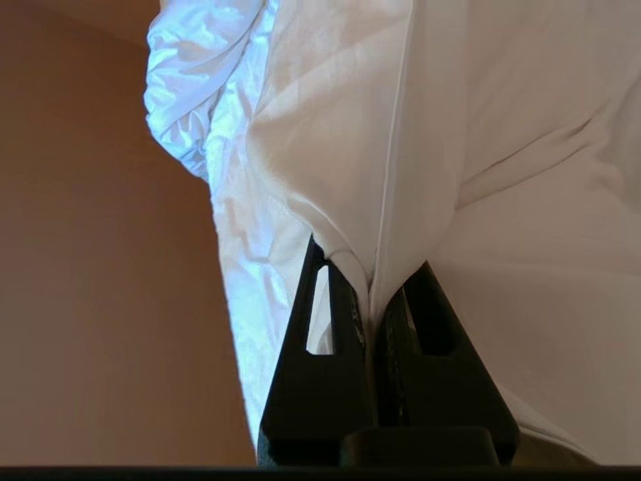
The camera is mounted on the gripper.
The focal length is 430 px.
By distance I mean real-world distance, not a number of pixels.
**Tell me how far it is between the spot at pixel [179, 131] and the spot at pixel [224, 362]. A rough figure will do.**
About 0.99 meters

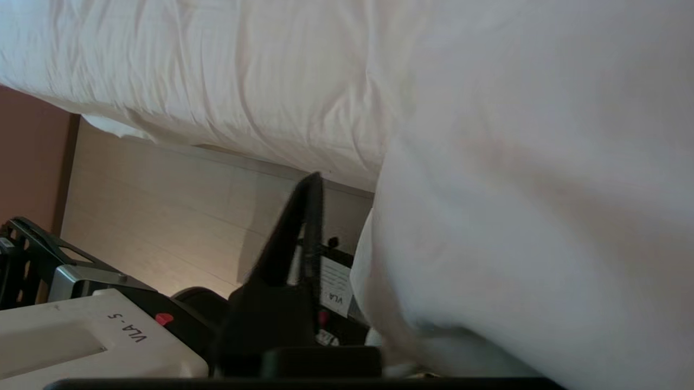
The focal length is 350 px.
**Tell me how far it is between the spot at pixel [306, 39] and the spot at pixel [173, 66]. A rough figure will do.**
About 0.24 meters

